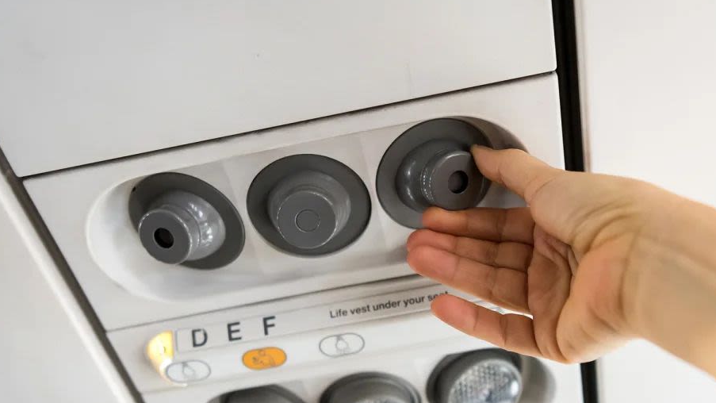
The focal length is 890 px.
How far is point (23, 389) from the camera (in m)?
0.405
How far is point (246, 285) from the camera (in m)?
0.405
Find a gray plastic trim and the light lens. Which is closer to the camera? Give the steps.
Gray plastic trim: pixel (308, 166), depth: about 38.1 cm
Light lens: pixel (479, 386), depth: about 43.5 cm
Comparison: 38.1 < 43.5
Closer to the camera: gray plastic trim
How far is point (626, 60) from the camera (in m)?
0.340
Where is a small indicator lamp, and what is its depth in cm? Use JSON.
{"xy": [161, 353], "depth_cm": 40.1}
